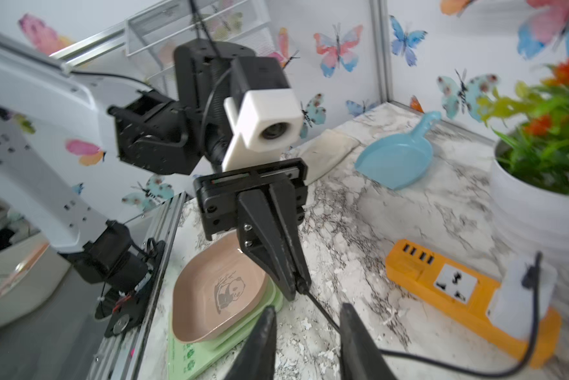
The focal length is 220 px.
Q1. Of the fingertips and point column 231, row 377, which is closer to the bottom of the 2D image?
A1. Point column 231, row 377 is nearer the bottom of the 2D image than the fingertips.

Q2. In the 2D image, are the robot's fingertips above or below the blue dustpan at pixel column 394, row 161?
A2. In the 2D image, the robot's fingertips are below the blue dustpan at pixel column 394, row 161.

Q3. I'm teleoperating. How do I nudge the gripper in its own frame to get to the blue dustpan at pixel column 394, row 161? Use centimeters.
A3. The hand-frame displacement from the fingertips to the blue dustpan at pixel column 394, row 161 is 19.5 cm right, 6.4 cm down and 38.7 cm forward.

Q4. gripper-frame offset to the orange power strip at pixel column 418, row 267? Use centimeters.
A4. You'd move 14.3 cm right, 10.9 cm down and 14.3 cm forward.

